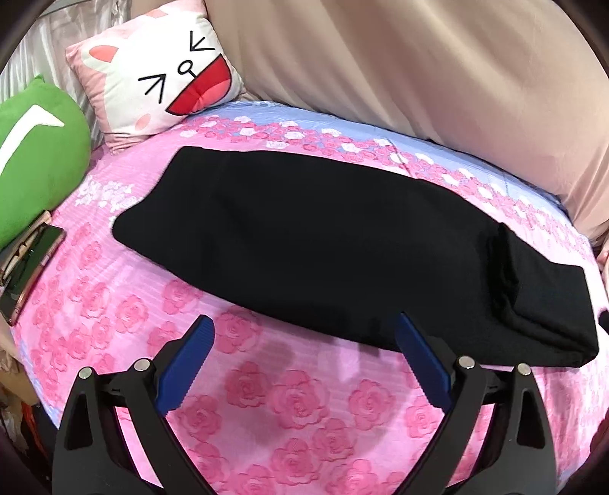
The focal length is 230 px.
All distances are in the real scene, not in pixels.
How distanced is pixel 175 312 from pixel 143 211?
110 mm

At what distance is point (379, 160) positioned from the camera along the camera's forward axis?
13.89 inches

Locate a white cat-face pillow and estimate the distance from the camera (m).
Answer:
(160, 76), 0.307 m

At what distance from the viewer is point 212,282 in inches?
6.77

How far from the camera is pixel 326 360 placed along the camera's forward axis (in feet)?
0.481

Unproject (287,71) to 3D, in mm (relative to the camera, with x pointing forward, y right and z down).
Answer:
(407, -34, -388)

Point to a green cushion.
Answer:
(38, 152)

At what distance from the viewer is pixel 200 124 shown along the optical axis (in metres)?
0.416

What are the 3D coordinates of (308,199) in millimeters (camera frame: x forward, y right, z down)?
(231, 6, -49)

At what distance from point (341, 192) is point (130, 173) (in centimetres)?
32.1

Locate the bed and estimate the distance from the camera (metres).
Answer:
(289,399), 0.126 metres

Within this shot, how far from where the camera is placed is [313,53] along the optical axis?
35.1 centimetres

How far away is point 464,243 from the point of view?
212 millimetres

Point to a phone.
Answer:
(30, 266)

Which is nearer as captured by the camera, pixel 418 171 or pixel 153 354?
pixel 153 354

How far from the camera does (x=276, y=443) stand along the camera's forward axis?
0.344 feet

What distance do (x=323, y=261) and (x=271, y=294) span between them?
0.051 metres

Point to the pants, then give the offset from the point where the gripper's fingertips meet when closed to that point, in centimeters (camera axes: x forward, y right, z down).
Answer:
(324, 243), offset (7.4, 1.9, -3.8)

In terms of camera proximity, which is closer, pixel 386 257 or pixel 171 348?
pixel 171 348

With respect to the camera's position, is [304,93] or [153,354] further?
[304,93]

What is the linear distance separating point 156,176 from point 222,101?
33.3 centimetres

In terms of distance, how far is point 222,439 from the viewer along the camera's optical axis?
10.2 cm
